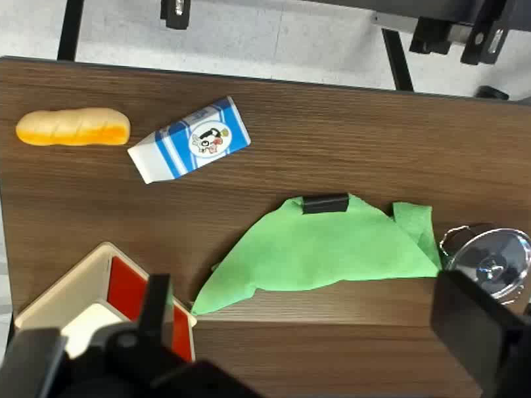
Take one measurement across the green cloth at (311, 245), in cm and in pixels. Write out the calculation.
Actual size: about 24.2 cm
Endpoints: (223, 260), (431, 226)
Size in the image = sqrt((431 - 223)^2 + (260 - 226)^2) = 211 px
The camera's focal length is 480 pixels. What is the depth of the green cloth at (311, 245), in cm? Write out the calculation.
Depth = focal length * actual size / size in the image = 480 * 24.2 / 211 = 55.1 cm
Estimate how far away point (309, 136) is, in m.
0.500
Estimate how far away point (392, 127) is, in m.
0.503
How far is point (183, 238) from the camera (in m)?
0.548
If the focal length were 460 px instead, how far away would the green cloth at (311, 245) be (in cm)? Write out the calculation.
Depth = focal length * actual size / size in the image = 460 * 24.2 / 211 = 52.8 cm
